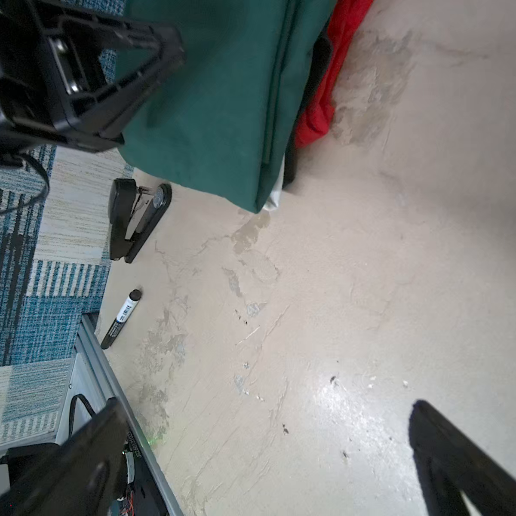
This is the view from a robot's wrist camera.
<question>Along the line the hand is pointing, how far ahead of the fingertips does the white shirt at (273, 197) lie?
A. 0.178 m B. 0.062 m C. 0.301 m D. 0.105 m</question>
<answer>A</answer>
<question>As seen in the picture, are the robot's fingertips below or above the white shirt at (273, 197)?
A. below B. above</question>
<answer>A</answer>
